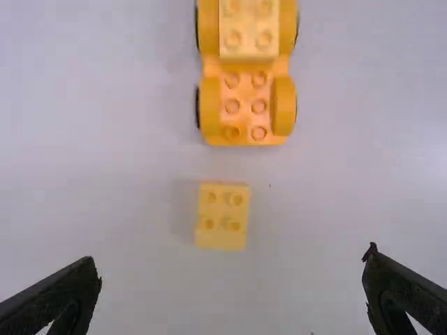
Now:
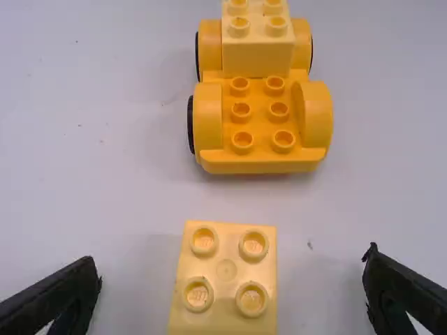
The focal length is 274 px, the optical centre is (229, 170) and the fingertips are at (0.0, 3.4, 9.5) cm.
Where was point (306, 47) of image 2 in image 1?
[291, 31]
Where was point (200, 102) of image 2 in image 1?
[205, 101]
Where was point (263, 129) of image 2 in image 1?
[248, 119]
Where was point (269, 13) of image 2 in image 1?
[260, 18]
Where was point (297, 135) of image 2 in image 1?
[269, 126]
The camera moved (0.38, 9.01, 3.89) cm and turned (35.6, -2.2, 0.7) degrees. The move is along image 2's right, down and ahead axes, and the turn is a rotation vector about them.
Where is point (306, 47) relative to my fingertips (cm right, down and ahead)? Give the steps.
Same point in image 1: (291, 31)
Lens distortion: small
Without the rotation = (291, 31) rotated by (-35.6, 2.2, -0.7) degrees = (295, 211)
Shift in y = 211 − 47 = 164 px
Pixels from centre = 211 − 170 = 41 px
Depth = (focal length × move down − pixels from centre × move ahead) ÷ shift = (274 × 9.01 − 41 × 3.89) ÷ 164 = (2468.74 − 159.49) ÷ 164 = 2309.25 ÷ 164 = 14.1 cm
Right of the camera = (x − centre x) × depth ÷ focal length = (306 − 229) × 14.1 ÷ 274 = 4.0 cm
Down from the camera = (y − centre y) × depth ÷ focal length = (47 − 170) × 14.1 ÷ 274 = -6.3 cm
Offset = (right, down, depth) − fingertips = (4.0, -6.3, 14.1) − (0.0, 3.4, 9.5) = (4.0, -9.7, 4.6) cm
Would the fingertips close on that exact spot? no
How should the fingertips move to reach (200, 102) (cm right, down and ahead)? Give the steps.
Same point in image 1: (205, 101)
Lens distortion: small
Without the rotation = (205, 101) rotated by (-35.6, 2.2, -0.7) degrees = (215, 278)
Shift in y = 278 − 102 = 176 px
Pixels from centre = 278 − 170 = 108 px
Depth = (focal length × move down − pixels from centre × move ahead) ÷ shift = (274 × 9.01 − 108 × 3.89) ÷ 176 = (2468.74 − 420.12) ÷ 176 = 2048.62 ÷ 176 = 11.6 cm
Right of the camera = (x − centre x) × depth ÷ focal length = (200 − 229) × 11.6 ÷ 274 = -1.2 cm
Down from the camera = (y − centre y) × depth ÷ focal length = (102 − 170) × 11.6 ÷ 274 = -2.9 cm
Offset = (right, down, depth) − fingertips = (-1.2, -2.9, 11.6) − (0.0, 3.4, 9.5) = (-1.2, -6.3, 2.1) cm
Would the fingertips close on that exact spot? no
